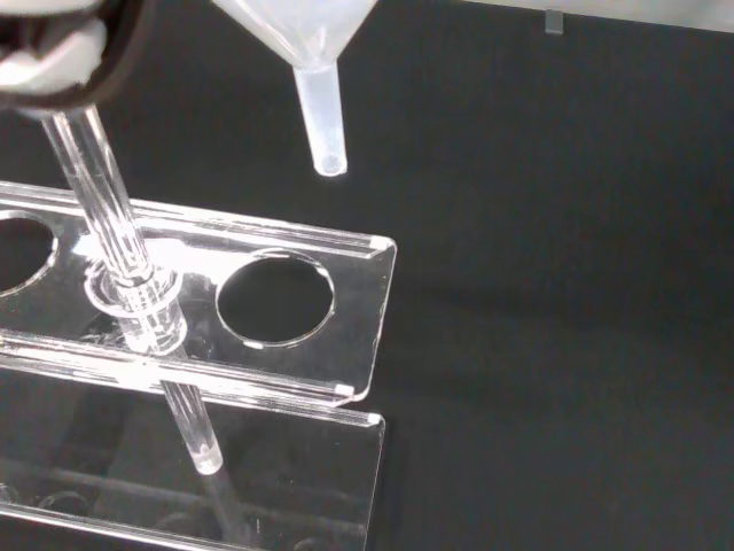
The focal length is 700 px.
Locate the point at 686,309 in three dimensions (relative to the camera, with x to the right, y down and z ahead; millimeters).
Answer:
(224, 23, 502)

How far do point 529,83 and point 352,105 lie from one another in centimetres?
16.8

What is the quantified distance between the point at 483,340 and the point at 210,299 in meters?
0.254

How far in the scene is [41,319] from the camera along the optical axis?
263 millimetres

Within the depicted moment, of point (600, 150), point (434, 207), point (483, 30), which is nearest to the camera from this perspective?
point (434, 207)

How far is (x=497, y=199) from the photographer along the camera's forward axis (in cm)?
56.4

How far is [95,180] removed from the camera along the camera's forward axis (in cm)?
23.4

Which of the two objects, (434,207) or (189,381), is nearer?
(189,381)

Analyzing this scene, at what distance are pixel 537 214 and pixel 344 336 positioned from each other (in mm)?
333

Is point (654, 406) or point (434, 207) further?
point (434, 207)

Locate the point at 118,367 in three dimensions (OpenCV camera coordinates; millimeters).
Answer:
(-92, 34, 258)

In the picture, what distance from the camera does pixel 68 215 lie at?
29.4 centimetres

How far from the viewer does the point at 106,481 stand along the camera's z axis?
0.412 m

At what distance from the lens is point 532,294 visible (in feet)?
1.662

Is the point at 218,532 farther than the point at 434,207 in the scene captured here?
No

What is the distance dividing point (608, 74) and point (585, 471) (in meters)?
0.404

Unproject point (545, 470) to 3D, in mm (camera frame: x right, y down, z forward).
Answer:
(105, 117, 425)

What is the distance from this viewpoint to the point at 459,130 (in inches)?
24.14

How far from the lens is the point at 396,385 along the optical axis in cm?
45.8

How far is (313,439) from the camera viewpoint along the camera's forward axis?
0.432 metres

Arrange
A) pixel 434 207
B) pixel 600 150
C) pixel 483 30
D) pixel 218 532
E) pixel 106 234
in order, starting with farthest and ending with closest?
pixel 483 30, pixel 600 150, pixel 434 207, pixel 218 532, pixel 106 234

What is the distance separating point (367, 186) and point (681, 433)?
11.44 inches

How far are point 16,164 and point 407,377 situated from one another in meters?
0.364
